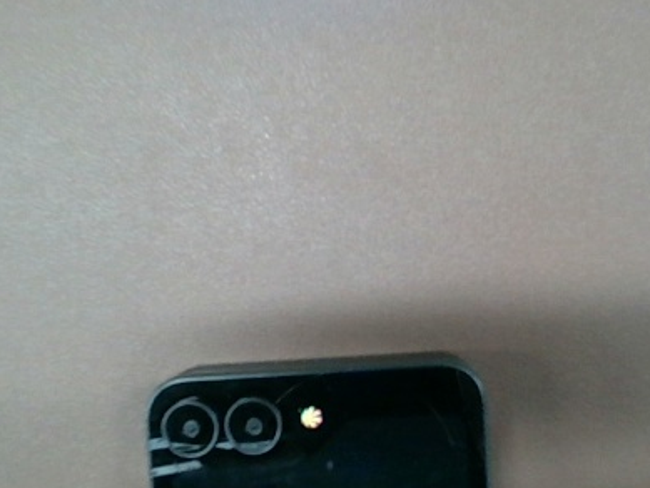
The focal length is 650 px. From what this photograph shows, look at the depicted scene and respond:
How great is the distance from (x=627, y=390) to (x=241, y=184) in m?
0.099

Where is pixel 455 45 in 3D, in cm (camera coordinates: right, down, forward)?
(2.9, -4.4, 14.7)

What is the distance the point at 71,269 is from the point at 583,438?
124mm

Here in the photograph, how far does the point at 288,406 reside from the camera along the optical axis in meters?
0.131

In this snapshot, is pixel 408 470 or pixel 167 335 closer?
pixel 408 470

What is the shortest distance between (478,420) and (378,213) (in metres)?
0.051

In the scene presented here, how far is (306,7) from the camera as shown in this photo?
150 mm

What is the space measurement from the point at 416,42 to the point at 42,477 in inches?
5.21

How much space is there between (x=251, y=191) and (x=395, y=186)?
3.3 cm

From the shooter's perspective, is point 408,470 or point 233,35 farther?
point 233,35

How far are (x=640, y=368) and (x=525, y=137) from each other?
0.058 metres

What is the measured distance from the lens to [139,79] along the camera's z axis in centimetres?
15.3

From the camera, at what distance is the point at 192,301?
0.150 m

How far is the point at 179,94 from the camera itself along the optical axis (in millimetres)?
152

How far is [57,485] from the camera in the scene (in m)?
0.152

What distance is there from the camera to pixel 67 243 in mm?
153

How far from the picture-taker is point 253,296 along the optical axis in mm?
149

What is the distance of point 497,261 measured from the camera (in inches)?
5.66

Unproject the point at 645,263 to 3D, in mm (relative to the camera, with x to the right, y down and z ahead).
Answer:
(72, 4, 141)

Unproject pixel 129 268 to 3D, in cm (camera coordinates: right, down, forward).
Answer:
(-4.5, 0.6, 15.2)
